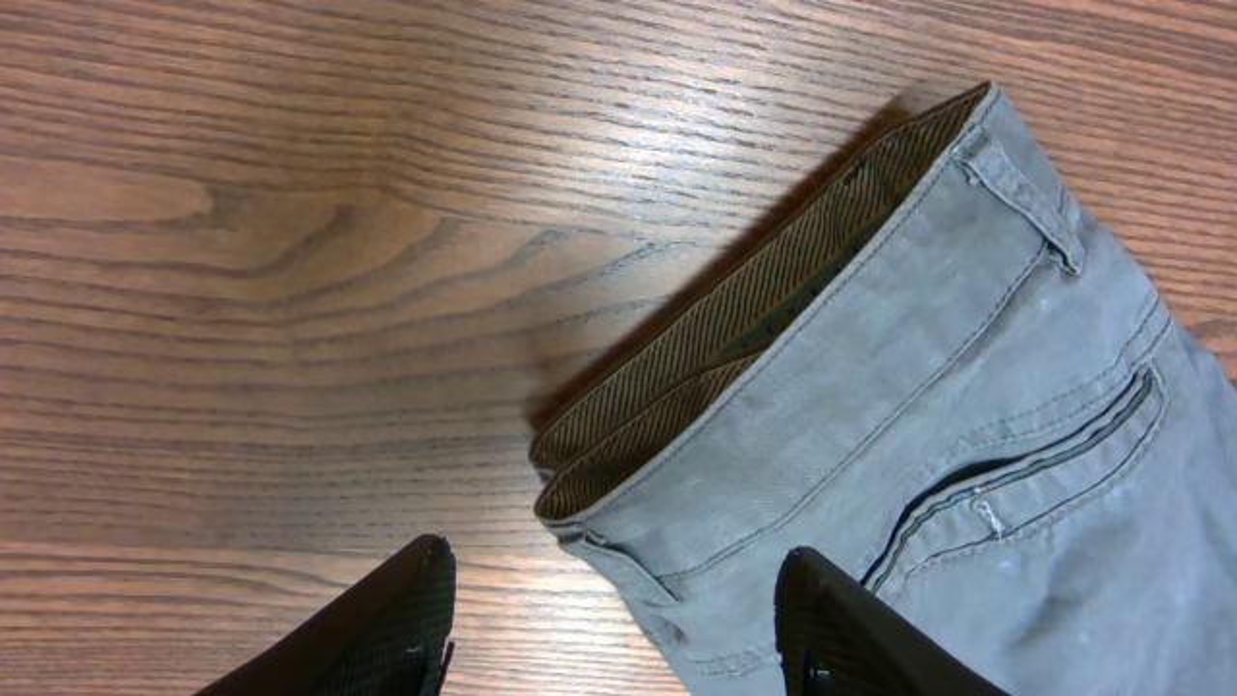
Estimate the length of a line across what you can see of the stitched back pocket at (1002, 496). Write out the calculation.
Actual span: about 12.8 cm
Edges: (870, 569), (1162, 410)
Span in pixels = sqrt((1162 - 870)^2 + (569 - 410)^2) = 332 px
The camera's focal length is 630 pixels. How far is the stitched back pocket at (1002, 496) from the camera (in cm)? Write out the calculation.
Distance = focal length * actual span / span in pixels = 630 * 12.8 / 332 = 24.3 cm
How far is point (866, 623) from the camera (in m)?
0.07
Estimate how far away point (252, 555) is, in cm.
21.6
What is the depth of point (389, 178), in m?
0.19
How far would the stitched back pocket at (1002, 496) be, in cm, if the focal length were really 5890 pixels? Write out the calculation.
Distance = focal length * actual span / span in pixels = 5890 * 12.8 / 332 = 227.1 cm
